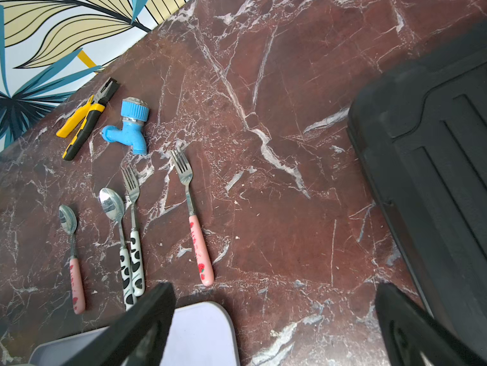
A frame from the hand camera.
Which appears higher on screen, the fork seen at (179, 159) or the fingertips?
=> In the 2D image, the fork seen at (179, 159) appears higher than the fingertips.
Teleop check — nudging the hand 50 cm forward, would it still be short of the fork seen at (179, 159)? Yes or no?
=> No.
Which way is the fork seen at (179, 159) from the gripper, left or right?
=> Going by the photo, left.
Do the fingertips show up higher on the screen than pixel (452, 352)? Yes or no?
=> Yes.
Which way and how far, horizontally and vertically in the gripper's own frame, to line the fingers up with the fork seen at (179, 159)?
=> The gripper should go 14.3 cm to the left and 3.9 cm down.
